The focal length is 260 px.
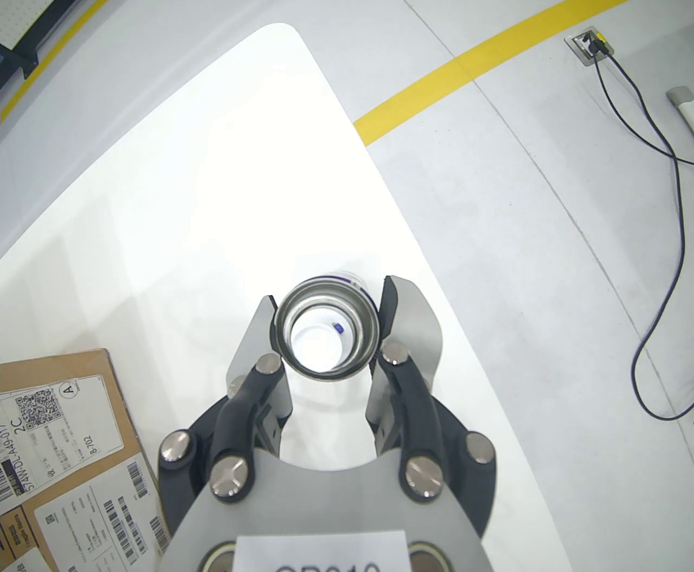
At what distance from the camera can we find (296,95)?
0.223 metres

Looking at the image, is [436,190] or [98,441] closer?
[98,441]

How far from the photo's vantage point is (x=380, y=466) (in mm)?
61

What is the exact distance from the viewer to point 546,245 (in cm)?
69.3

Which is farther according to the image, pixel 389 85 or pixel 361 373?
pixel 389 85

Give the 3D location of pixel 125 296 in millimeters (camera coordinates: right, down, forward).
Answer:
(-211, 8, 254)

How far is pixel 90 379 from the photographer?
0.231m

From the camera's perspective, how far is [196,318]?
0.777ft

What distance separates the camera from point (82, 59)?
47.12 inches

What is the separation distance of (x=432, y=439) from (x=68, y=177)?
1856 millimetres

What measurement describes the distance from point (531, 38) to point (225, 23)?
3.935ft

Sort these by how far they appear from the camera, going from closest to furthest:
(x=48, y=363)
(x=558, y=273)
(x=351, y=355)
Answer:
(x=351, y=355) < (x=48, y=363) < (x=558, y=273)

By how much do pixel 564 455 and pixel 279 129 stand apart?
1009mm

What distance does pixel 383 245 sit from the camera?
205 mm

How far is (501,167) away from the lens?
0.724 metres

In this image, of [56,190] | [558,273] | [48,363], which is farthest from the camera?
[56,190]

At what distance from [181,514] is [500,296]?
81.6 centimetres

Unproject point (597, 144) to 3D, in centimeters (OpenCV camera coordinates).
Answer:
(75.0, -41.8, 68.0)

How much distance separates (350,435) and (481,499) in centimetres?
16.5

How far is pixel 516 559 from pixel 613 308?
78.7 cm

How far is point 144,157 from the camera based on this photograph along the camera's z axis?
0.252 meters

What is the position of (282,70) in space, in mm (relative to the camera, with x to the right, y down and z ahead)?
(-52, -199, 226)

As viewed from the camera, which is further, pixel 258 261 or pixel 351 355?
pixel 258 261
